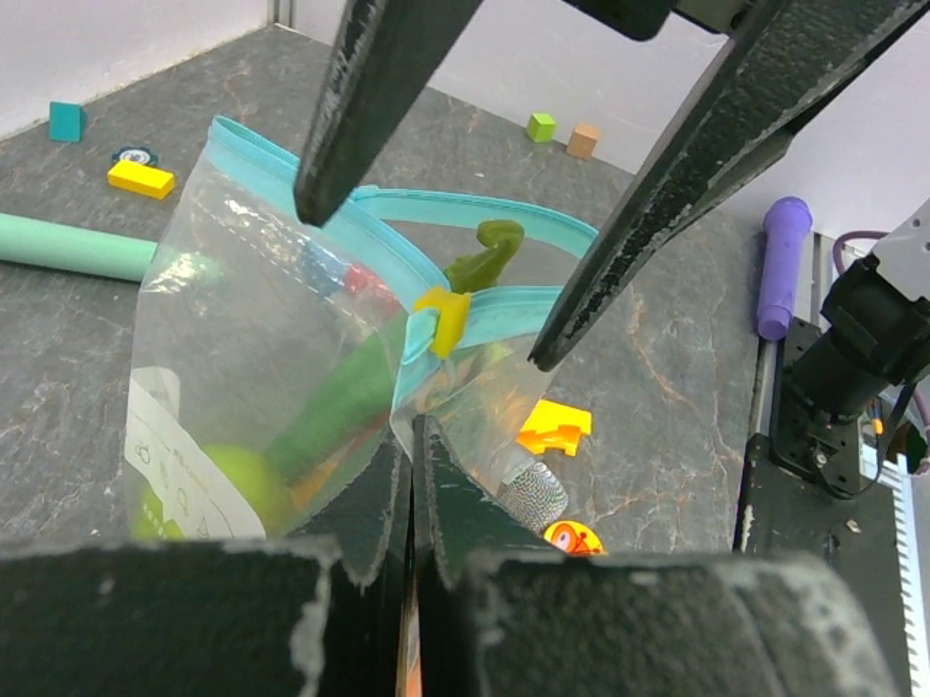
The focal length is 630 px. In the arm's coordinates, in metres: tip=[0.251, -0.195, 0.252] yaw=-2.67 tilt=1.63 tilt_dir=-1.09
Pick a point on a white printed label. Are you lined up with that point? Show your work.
White printed label: pixel (205, 504)
Going straight down, the gripper lands at: (414, 428)
Gap right in the picture ≈ -0.059 m
Gap up in the picture ≈ 0.018 m (measured in the arm's xy plane; from this camera angle, the point appears below the landing spot)
Picture right, in the arm's axes = (cos(yaw), sin(yaw)) = (cos(-2.67), sin(-2.67)) = (-0.891, -0.454)
Picture up, in the arm's axes = (-sin(yaw), cos(yaw)) = (0.454, -0.891)
Move = gap right · picture right + gap up · picture up = -0.059 · (-0.891, -0.454) + 0.018 · (0.454, -0.891) = (0.061, 0.011) m
Goal = tip + move = (0.251, -0.195) + (0.061, 0.011) = (0.312, -0.184) m
Length of the move = √(0.061² + 0.011²) = 0.062 m
Lined up (within 0.02 m)? 0.062 ≥ 0.02, so no
